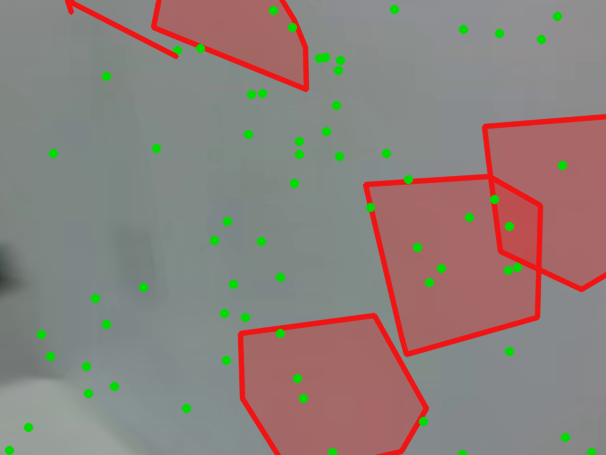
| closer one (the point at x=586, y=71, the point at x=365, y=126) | The point at x=586, y=71 |
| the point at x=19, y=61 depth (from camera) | 26.5 inches |
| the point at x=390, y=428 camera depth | 17.5 inches |
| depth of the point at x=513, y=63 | 13.1 inches |
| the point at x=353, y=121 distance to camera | 16.1 inches |
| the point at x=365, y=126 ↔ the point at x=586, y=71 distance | 4.2 inches |
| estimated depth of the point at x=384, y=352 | 17.1 inches |
